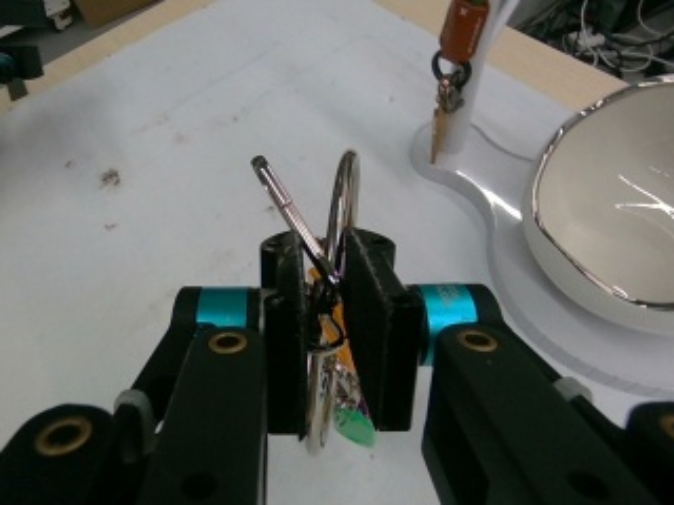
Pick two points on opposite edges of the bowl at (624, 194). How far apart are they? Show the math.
True span: about 12.6 cm
Opposite edges: (622, 91), (622, 325)
Span in pixels = 325 - 91 = 234 px
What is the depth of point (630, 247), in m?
0.285
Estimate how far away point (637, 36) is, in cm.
127.1
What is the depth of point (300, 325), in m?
0.079
